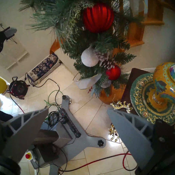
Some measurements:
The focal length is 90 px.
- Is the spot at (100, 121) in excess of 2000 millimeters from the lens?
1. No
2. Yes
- 1
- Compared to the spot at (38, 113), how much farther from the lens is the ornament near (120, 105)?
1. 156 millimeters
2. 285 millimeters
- 2
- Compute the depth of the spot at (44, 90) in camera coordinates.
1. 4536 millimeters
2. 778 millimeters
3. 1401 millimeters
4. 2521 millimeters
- 3
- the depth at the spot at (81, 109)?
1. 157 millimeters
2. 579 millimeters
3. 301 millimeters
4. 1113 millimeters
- 4
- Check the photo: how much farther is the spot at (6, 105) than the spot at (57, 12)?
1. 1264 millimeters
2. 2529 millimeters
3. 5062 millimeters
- 1
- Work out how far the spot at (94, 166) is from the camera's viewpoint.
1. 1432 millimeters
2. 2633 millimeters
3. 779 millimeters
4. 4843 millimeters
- 3
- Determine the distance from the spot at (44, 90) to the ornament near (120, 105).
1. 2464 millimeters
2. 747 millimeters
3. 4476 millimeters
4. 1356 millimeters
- 4
